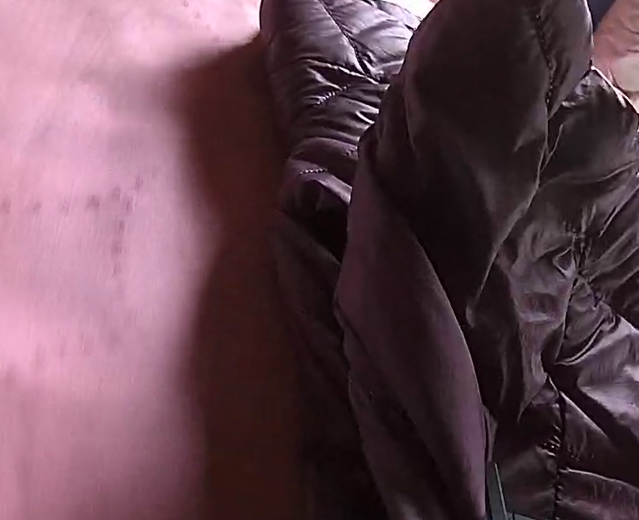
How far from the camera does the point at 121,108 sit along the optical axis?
187mm

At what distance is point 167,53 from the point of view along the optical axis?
217 millimetres

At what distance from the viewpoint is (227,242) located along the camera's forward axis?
6.93 inches

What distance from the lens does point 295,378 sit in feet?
0.514

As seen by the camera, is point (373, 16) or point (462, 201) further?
point (373, 16)

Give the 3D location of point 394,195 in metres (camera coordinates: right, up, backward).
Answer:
(0.016, 0.014, -0.116)

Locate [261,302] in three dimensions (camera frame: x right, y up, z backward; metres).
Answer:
(-0.019, -0.013, -0.168)

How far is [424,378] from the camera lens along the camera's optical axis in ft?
0.333

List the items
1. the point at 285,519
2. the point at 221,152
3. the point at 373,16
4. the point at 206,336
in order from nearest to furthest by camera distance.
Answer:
the point at 285,519 → the point at 206,336 → the point at 221,152 → the point at 373,16

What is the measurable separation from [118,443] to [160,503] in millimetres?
18

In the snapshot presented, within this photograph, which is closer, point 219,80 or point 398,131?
point 398,131

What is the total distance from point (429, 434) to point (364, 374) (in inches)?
0.80

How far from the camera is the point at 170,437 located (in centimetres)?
13.1

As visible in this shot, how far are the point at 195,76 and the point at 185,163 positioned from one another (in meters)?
0.054

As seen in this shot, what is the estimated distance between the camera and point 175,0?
244 mm

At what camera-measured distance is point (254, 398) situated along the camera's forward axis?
0.148 m

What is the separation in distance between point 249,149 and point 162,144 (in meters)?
0.037
